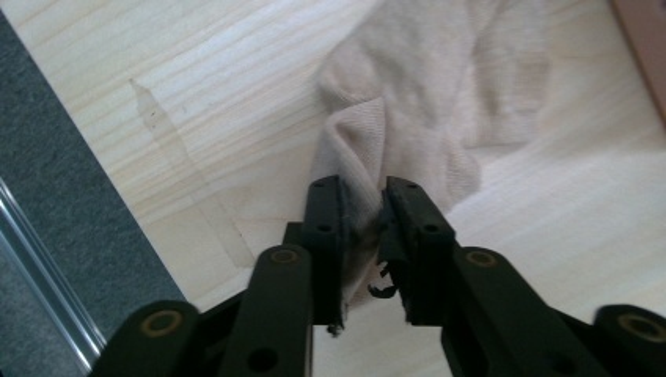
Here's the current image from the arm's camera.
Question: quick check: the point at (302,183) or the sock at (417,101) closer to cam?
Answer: sock at (417,101)

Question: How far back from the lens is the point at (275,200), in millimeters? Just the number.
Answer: 145

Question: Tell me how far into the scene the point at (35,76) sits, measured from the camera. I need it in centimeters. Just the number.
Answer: 72.4

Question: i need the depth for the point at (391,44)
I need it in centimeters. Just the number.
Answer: 11.1

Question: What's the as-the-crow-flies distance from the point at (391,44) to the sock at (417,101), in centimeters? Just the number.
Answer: 2.0

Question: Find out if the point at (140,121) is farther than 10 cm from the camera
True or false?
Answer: true

